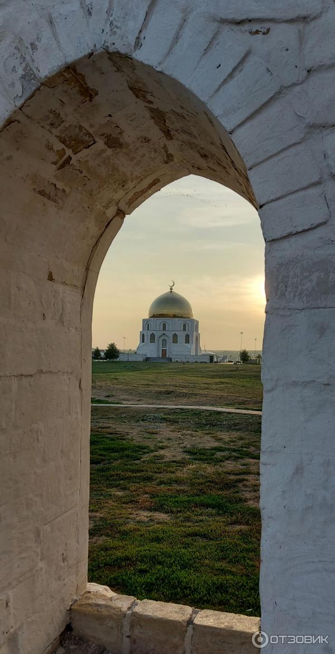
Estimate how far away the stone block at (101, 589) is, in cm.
327.5
